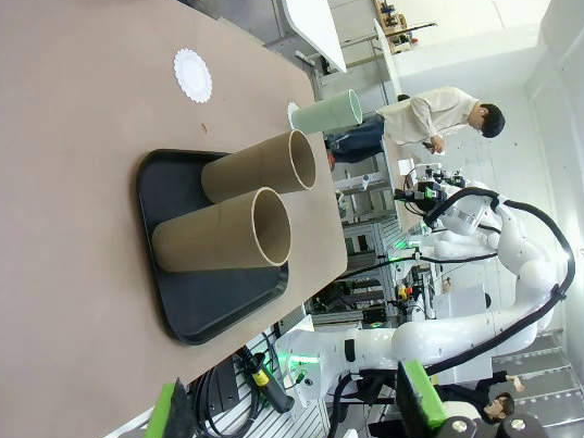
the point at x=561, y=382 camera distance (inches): 131.4
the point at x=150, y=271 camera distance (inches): 17.7
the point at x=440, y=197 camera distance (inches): 43.5
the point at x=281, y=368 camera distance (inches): 37.4
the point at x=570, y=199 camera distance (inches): 129.8
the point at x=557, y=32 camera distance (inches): 109.6
